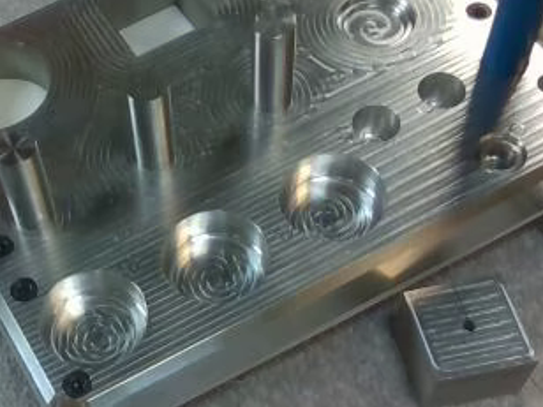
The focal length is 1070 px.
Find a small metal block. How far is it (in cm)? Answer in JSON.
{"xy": [461, 337], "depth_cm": 40.8}
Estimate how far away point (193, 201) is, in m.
0.419
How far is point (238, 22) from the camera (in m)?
0.461
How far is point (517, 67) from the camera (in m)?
0.427
